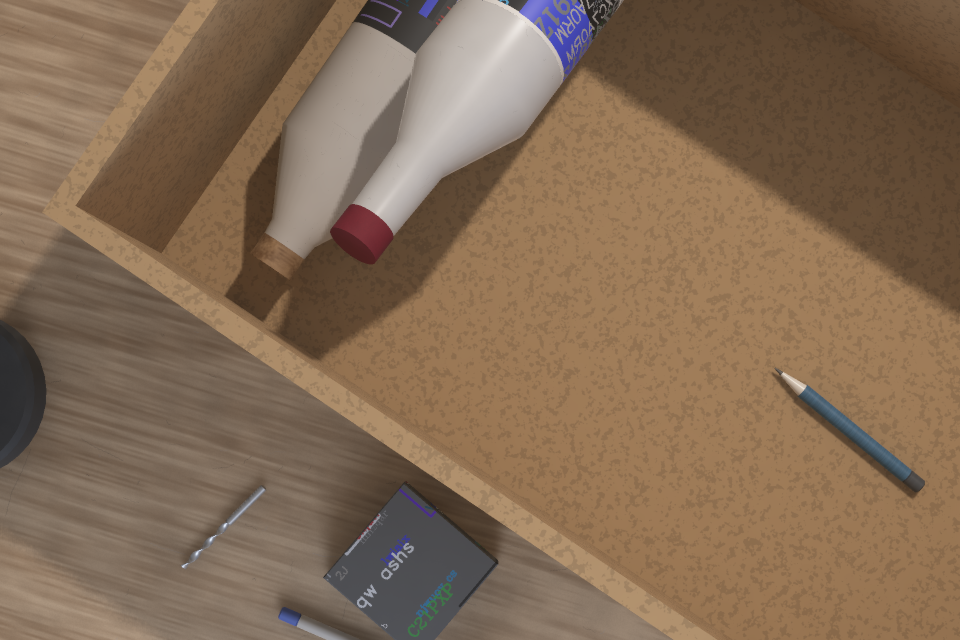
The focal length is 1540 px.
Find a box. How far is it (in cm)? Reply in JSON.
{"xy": [411, 568], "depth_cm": 97.0}
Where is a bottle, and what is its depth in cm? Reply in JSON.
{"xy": [469, 102], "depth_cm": 83.2}
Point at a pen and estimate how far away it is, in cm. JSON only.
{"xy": [854, 433], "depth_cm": 99.3}
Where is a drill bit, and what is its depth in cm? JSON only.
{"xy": [226, 524], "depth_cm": 99.7}
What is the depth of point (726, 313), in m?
1.01
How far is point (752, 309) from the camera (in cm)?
100.9
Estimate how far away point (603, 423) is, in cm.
100.3
